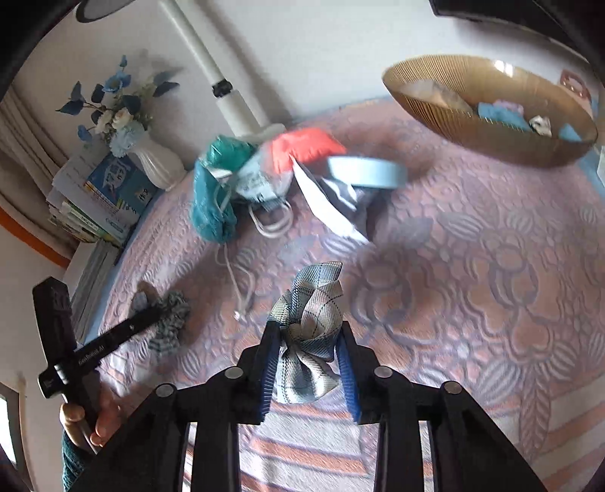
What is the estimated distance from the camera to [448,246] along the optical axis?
0.444ft

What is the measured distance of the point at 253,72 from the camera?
31.0 centimetres

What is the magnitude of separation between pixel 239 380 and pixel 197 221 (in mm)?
194

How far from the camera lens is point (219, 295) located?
20.3 cm

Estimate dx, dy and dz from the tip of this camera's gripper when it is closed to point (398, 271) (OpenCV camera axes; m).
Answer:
(0.060, -0.035, 0.015)

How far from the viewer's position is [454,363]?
0.329 ft

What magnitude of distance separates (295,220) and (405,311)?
0.419 feet

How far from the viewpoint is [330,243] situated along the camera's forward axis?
18.0cm

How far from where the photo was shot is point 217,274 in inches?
8.64

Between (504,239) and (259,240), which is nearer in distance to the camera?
(504,239)

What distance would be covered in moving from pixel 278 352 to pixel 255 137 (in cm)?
37.7

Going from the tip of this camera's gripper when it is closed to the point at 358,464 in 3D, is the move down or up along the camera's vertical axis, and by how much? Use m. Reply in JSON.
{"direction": "down", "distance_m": 0.069}

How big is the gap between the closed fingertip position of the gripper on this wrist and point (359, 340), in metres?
0.03

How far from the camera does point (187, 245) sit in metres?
0.28

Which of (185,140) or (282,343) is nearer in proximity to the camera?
(282,343)

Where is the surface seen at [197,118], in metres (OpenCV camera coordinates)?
(-0.236, -0.331, 0.397)

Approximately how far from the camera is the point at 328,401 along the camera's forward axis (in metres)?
0.12

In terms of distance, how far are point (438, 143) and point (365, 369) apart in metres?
0.23

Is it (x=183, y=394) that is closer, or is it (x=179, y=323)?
(x=183, y=394)

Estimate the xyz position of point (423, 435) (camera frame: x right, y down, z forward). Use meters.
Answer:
(0.062, 0.088, 0.088)

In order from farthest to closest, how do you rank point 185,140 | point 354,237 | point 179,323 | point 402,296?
1. point 185,140
2. point 179,323
3. point 354,237
4. point 402,296

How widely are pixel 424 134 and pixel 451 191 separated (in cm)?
9.8

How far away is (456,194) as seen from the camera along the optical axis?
5.95 inches

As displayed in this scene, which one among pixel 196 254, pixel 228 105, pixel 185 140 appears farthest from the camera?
pixel 185 140

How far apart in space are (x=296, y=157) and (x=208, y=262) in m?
0.14

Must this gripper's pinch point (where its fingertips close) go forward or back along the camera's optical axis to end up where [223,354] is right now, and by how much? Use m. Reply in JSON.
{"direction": "forward", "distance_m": 0.037}

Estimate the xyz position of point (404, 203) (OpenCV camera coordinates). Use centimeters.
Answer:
(7.9, -5.2, 16.9)
